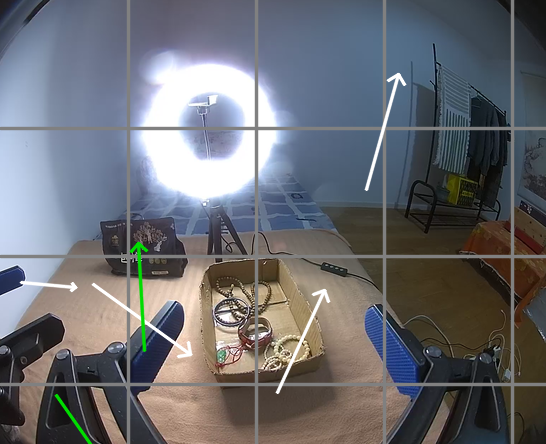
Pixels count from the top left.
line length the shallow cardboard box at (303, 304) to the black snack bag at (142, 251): 41.3 centimeters
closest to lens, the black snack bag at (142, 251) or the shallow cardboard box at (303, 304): The shallow cardboard box
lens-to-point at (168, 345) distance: 8.3 centimeters
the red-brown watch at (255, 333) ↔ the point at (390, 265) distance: 109.2 centimeters
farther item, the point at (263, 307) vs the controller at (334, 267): The controller at (334, 267)
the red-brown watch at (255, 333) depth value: 36.2 centimeters
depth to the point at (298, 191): 127.5 centimeters
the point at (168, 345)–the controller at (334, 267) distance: 50.5 centimeters
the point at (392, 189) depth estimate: 196.7 centimeters
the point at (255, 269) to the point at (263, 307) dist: 9.7 centimeters
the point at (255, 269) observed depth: 48.5 centimeters
